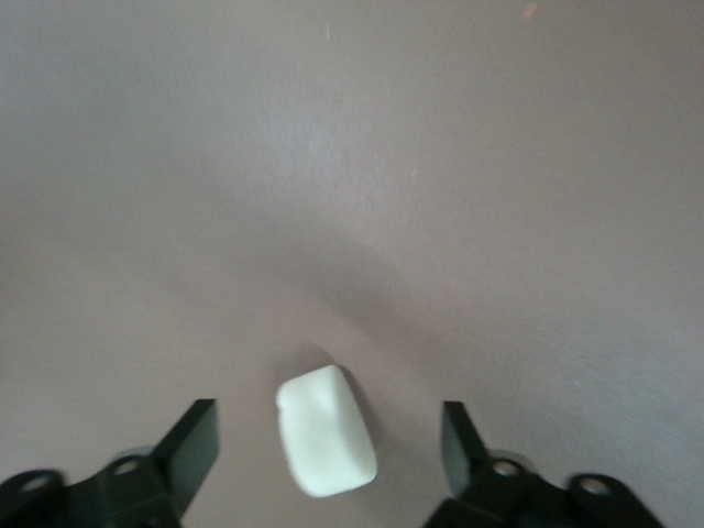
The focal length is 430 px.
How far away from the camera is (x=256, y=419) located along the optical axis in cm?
23.9

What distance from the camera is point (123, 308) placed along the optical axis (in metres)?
0.249

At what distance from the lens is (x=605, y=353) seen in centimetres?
20.7

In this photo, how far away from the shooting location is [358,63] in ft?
0.721

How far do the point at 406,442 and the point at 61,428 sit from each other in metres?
0.211

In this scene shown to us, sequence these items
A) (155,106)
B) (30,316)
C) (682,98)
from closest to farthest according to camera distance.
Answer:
(682,98), (155,106), (30,316)

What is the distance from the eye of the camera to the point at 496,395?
0.712ft

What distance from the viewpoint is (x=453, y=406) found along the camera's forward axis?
146 millimetres

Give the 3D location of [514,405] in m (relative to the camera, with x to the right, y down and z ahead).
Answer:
(0.081, 0.069, 0.216)

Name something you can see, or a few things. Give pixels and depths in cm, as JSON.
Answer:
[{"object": "small white bun", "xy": [326, 431], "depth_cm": 20.7}]

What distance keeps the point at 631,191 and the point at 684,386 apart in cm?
9.7

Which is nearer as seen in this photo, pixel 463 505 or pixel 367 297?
pixel 463 505

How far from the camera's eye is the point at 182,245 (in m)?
0.241

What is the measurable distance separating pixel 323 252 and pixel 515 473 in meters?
0.147

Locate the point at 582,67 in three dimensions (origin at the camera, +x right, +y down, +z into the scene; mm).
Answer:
(109, -97, 203)

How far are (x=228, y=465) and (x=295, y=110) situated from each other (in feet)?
0.664

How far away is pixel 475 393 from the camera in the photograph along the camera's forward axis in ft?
0.717

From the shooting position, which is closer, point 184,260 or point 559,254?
point 559,254
